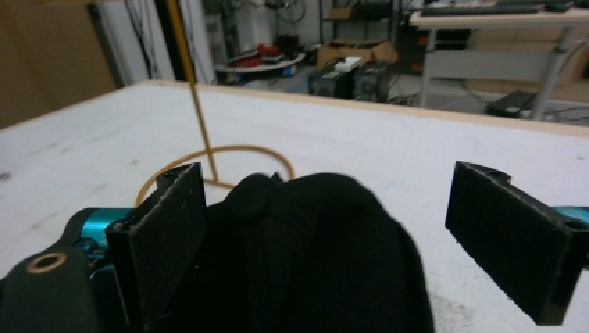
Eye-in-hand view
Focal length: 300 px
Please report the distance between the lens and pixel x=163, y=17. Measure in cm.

142.3 cm.

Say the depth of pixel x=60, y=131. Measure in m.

0.477 m.

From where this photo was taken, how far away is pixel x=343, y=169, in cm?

31.7 cm.

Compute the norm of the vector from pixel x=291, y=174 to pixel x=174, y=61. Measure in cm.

146.1 cm.

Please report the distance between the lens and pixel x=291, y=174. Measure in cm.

31.1 cm.

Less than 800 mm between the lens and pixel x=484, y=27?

No.

